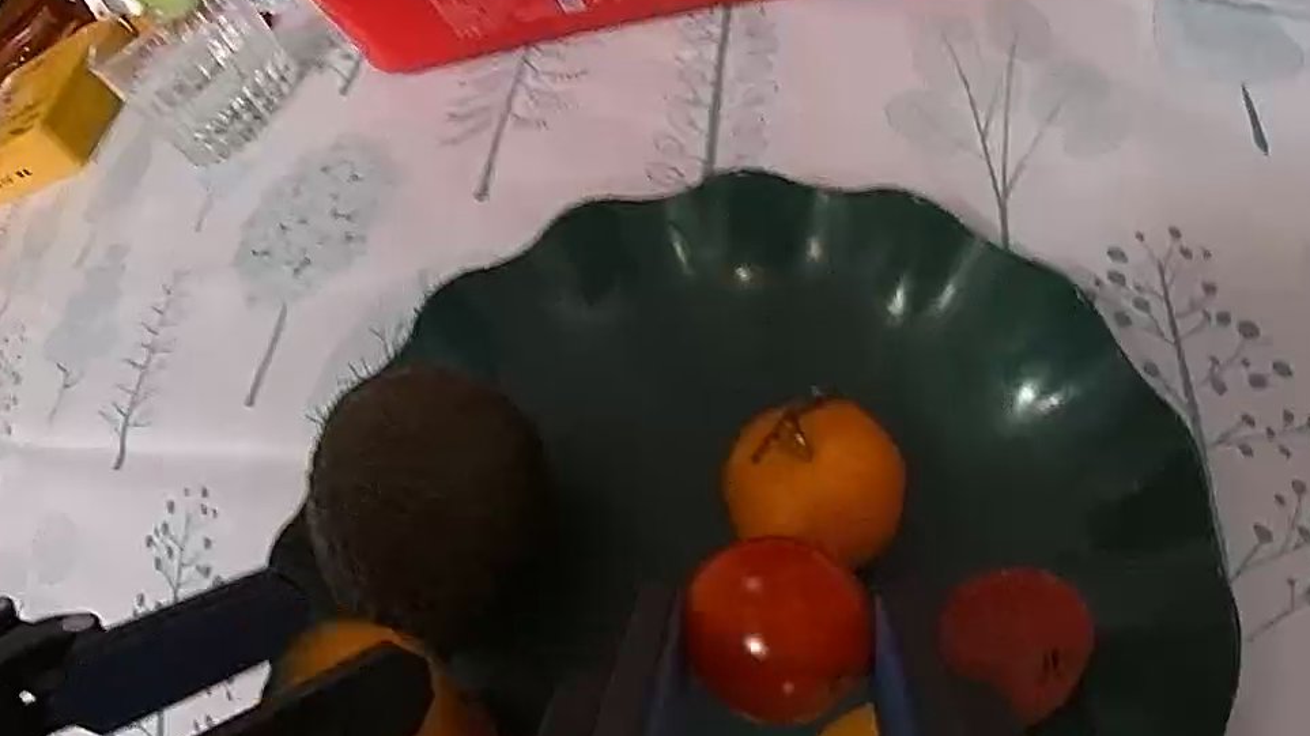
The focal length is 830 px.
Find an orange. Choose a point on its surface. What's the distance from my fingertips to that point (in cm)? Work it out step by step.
Where the fingertips would meet: at (783, 621), depth: about 12.9 cm
Orange: at (814, 467), depth: about 17.3 cm
Forward = object depth - fingertip depth = 17.3 - 12.9 = 4.4 cm
Right of the fingertips: about 0.7 cm
Down from the fingertips: about -2.1 cm
Straight-line distance = sqrt(forward^2 + right^2 + down^2) = sqrt(4.4^2 + 0.7^2 + (-2.1)^2) = 4.9 cm
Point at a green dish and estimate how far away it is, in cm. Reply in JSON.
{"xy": [640, 332], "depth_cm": 22.6}
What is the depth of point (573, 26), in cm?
30.1
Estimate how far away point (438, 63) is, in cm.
31.4
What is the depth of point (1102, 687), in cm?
16.1
